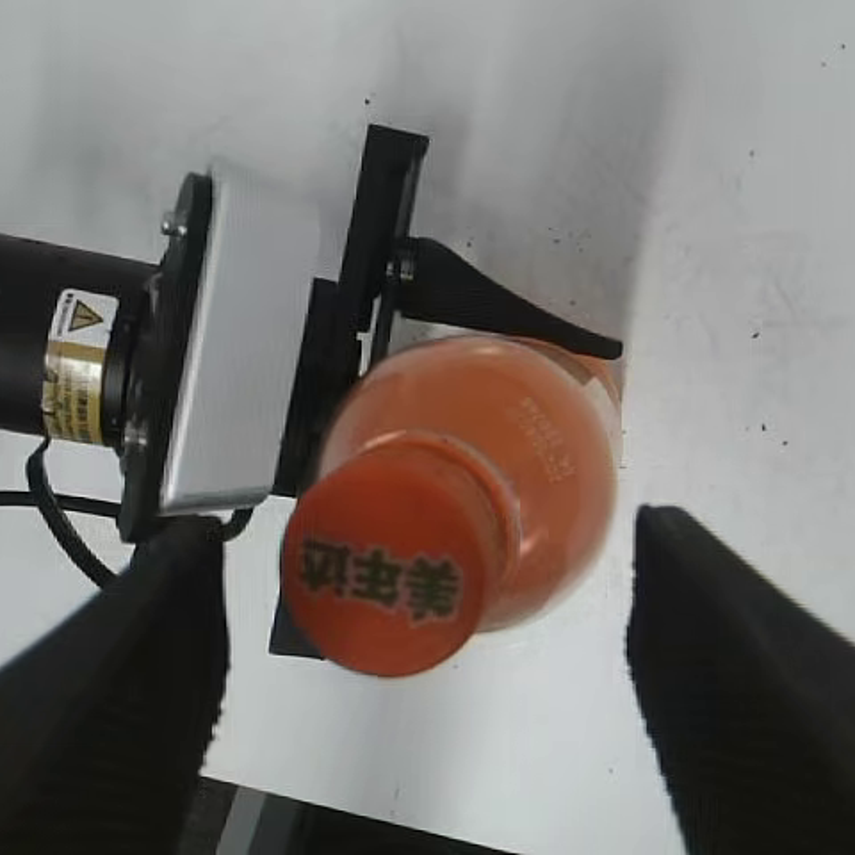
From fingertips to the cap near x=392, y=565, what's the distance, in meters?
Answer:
My estimate: 0.012 m.
